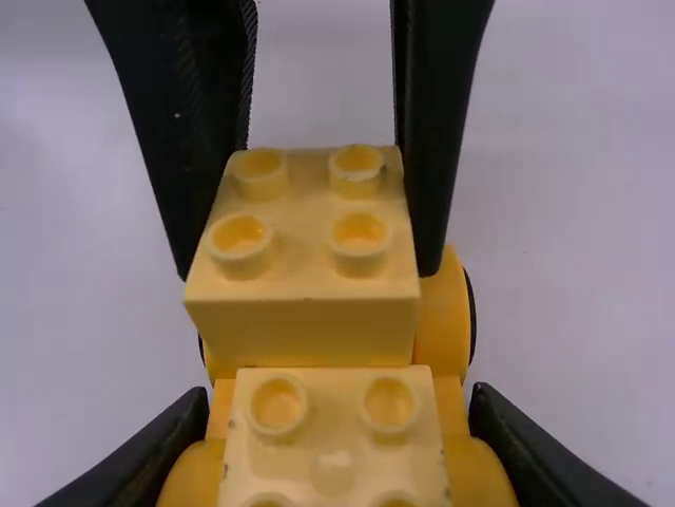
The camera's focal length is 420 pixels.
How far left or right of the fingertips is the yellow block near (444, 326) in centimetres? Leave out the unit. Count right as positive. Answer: 2.1
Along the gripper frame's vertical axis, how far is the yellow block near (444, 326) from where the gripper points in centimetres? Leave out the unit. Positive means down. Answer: -2.4
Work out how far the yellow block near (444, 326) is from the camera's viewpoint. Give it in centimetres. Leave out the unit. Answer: 8.4
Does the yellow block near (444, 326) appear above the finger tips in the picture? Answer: yes
